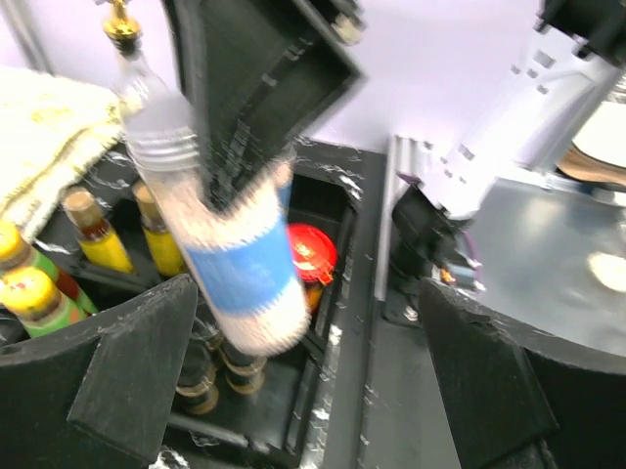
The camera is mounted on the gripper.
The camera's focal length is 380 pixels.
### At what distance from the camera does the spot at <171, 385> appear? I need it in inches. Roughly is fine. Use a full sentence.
From the lens, the spot at <171, 385> is about 5 in away.

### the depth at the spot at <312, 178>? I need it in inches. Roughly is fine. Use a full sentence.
The spot at <312, 178> lies at roughly 22 in from the camera.

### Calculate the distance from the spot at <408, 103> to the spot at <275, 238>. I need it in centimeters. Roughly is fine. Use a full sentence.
The distance of the spot at <408, 103> from the spot at <275, 238> is about 60 cm.

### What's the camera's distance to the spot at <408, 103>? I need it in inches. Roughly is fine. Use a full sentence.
Along the camera's viewing axis, the spot at <408, 103> is 28 in out.

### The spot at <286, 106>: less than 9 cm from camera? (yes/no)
No.

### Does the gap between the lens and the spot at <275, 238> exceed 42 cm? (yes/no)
No.

